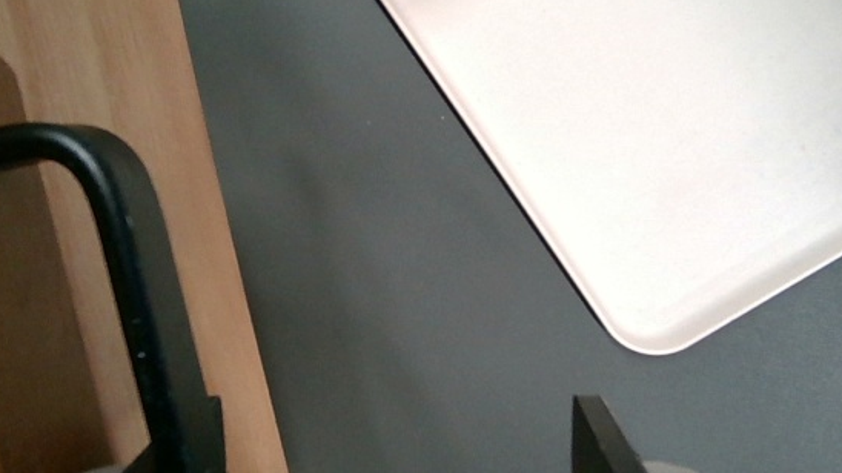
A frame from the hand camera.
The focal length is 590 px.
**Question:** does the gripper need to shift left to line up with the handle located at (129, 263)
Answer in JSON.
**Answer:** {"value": true}

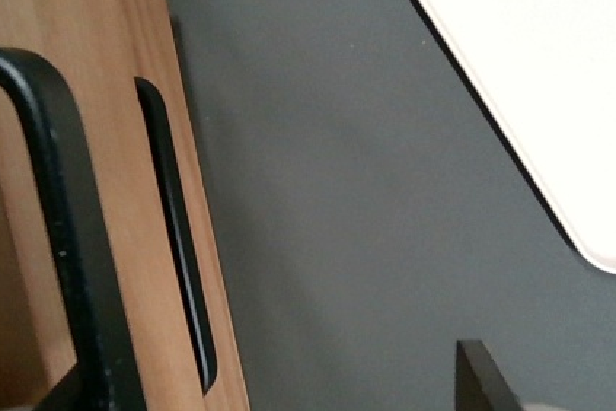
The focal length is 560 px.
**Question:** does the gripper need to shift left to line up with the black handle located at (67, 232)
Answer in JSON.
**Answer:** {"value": true}

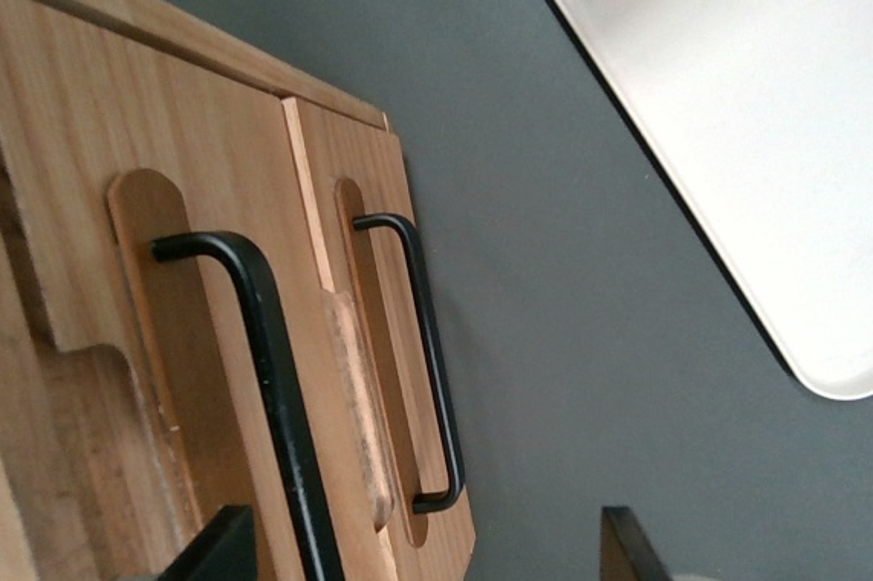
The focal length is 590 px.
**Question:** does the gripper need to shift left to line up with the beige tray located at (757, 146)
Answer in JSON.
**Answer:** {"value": false}

